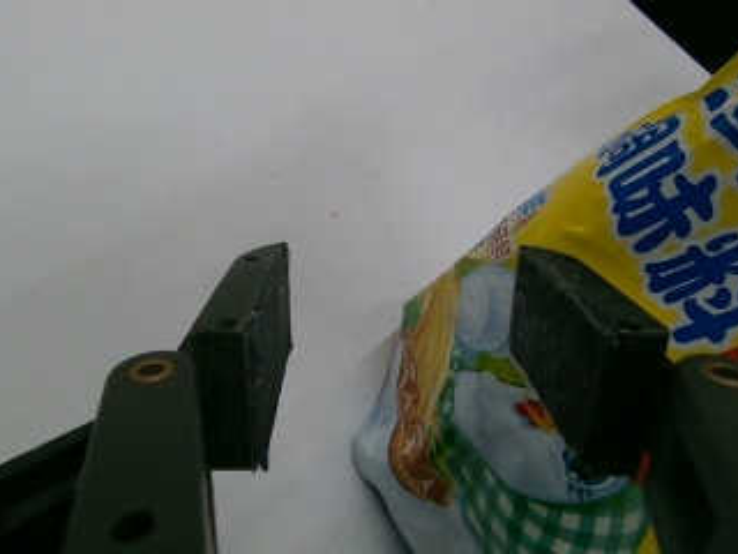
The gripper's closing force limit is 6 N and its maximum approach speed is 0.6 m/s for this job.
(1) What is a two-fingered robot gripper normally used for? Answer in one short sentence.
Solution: It is used to grasp and hold objects so they can be moved.
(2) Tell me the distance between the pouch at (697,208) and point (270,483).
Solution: 14.2 centimeters.
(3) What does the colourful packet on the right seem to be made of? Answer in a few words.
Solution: Glossy flexible plastic film
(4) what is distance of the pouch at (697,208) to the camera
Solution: 10.9 centimeters.
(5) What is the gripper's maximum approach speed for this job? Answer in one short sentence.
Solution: The maximum approach speed is 0.6 m/s.
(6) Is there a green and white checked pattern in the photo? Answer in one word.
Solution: Yes
